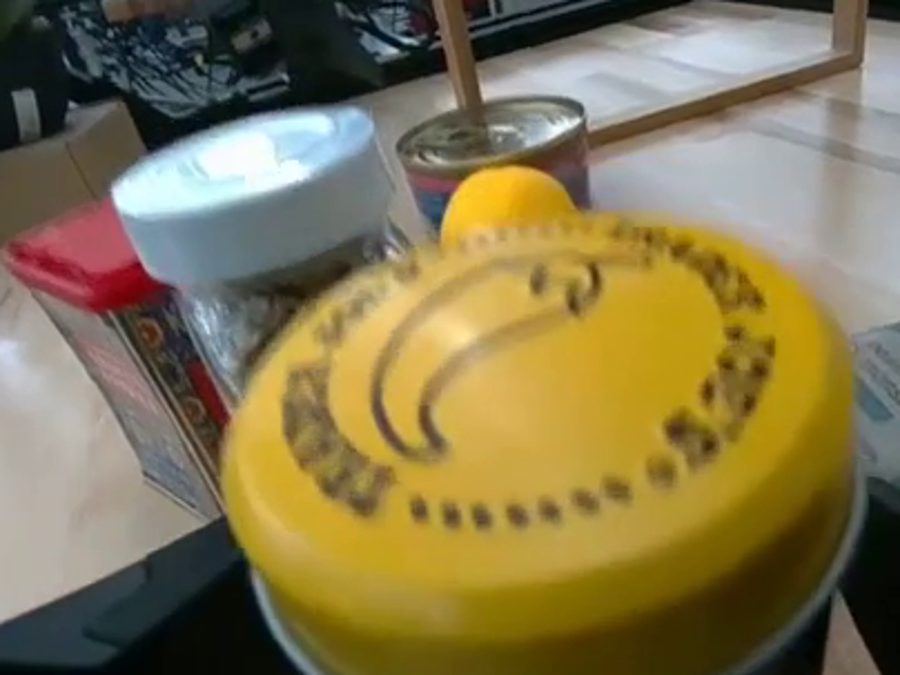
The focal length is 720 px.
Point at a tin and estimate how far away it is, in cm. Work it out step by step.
Location: (533, 134)
Edges: (406, 172), (587, 147)
Size in pixels = √((587 - 406)² + (172 - 147)²) = 183 px
Actual size ≈ 7.8 cm
Depth = focal length × actual size / size in pixels = 720 × 7.8 / 183 = 30.7 cm
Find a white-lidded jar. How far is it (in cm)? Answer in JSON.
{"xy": [250, 208], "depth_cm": 10.7}
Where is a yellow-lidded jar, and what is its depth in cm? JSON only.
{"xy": [497, 415], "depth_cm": 5.4}
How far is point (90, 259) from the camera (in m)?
0.17
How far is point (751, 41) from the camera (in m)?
0.52
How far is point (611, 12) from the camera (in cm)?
66.9
